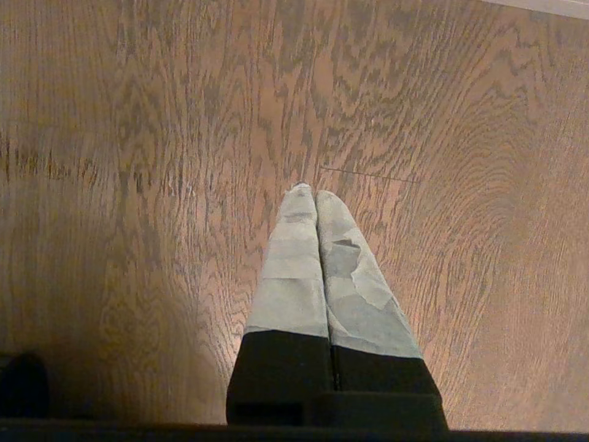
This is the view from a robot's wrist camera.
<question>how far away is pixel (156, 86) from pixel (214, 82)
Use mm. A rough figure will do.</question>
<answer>That's roughly 72 millimetres.</answer>
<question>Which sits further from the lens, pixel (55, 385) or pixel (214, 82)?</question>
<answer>Pixel (55, 385), it's more distant.</answer>
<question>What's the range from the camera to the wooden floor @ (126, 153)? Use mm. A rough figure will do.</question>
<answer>493 millimetres, roughly.</answer>
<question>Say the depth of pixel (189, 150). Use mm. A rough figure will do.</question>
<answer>498 millimetres, roughly.</answer>
